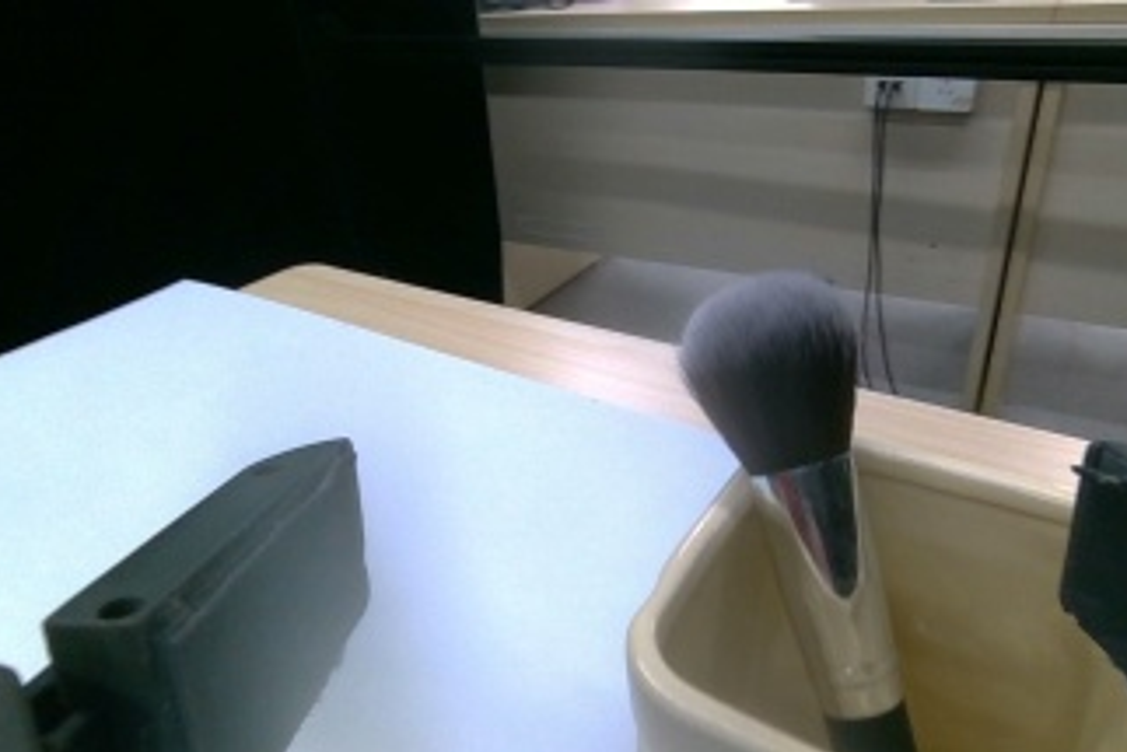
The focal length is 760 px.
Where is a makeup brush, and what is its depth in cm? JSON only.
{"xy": [768, 355], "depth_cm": 14.1}
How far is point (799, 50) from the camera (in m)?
0.939
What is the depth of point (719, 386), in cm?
14.6
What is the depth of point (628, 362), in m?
0.469
